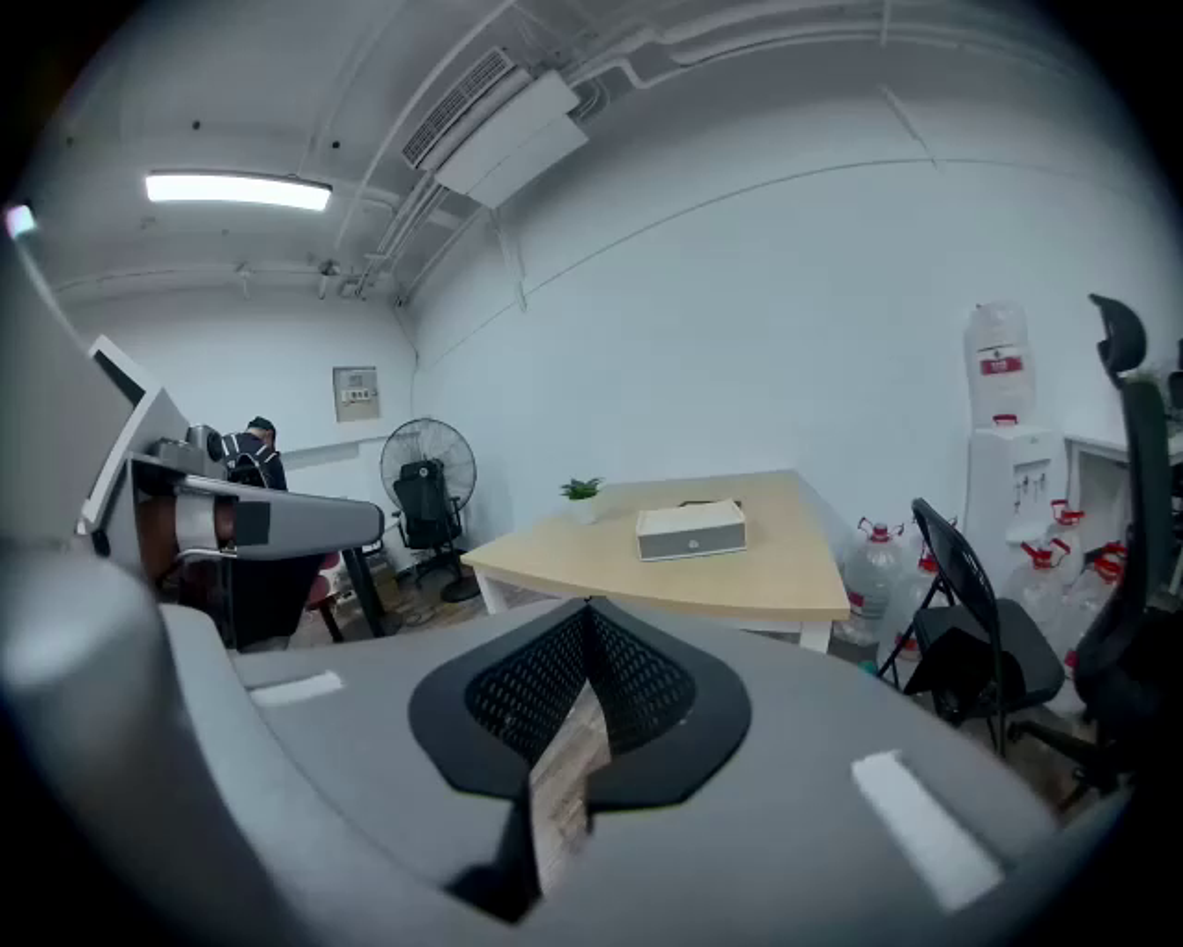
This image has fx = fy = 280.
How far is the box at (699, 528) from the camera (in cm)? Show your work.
Actual span ≈ 24.4 cm
Edges: (636, 536), (745, 524)
Span in pixels = √((745 − 636)² + (536 − 524)²) = 110 px
Depth = focal length × actual span / span in pixels = 280 × 24.4 / 110 = 62.1 cm
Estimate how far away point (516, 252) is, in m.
1.75
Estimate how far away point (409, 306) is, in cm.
265.4
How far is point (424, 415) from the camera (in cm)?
276.1
